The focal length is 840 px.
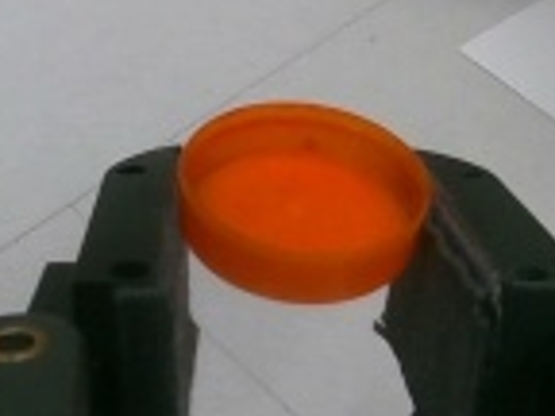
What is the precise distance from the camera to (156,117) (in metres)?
0.209

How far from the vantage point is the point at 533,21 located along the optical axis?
240mm

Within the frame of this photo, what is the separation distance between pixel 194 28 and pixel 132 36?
0.017 metres

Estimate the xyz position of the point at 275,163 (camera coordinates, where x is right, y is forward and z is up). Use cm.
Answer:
(0.0, 11.9, 0.6)

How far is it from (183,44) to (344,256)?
0.455ft

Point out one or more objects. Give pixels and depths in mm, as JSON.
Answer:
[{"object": "orange cap", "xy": [306, 198], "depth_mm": 113}]

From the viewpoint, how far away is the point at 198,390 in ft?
0.531

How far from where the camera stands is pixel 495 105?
21.8cm

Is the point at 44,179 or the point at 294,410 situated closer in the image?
the point at 294,410

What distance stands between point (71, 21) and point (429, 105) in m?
0.098

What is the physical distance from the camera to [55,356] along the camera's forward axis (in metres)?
0.075

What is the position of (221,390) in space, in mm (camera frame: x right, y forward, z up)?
(-11, 162, -36)

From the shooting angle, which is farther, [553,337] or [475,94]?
[475,94]

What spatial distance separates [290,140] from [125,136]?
0.092m

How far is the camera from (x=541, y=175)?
0.204 meters

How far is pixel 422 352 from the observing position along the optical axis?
0.105m

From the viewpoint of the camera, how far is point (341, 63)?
0.225m
